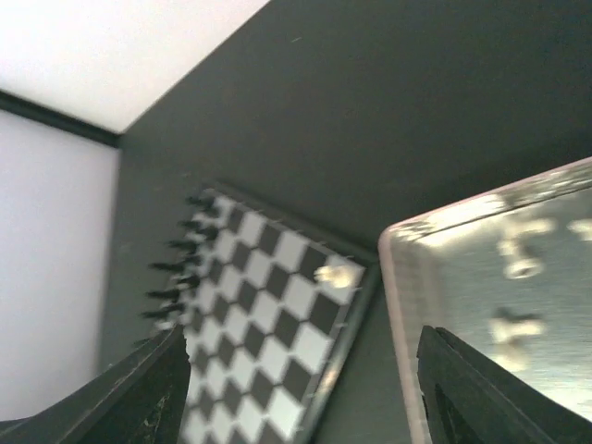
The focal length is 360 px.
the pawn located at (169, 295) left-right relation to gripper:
left
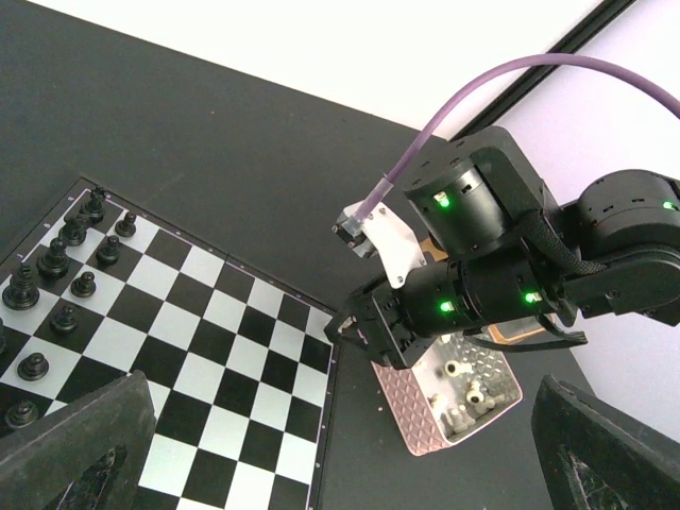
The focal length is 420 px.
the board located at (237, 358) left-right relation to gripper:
left
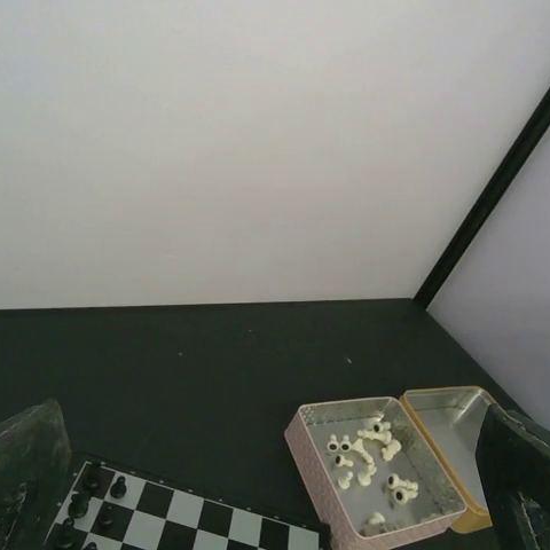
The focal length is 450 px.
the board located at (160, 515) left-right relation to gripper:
left
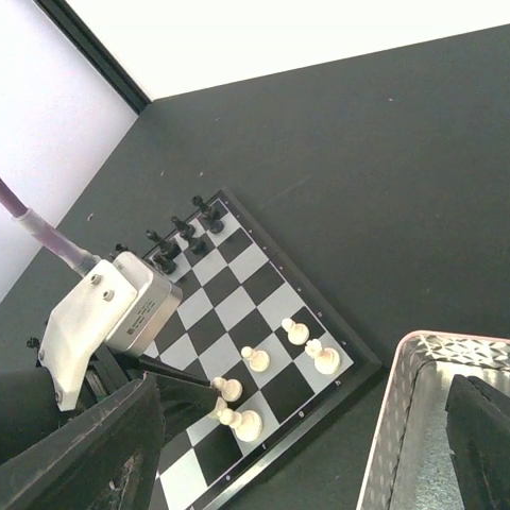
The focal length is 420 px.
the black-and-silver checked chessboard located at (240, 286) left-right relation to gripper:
left
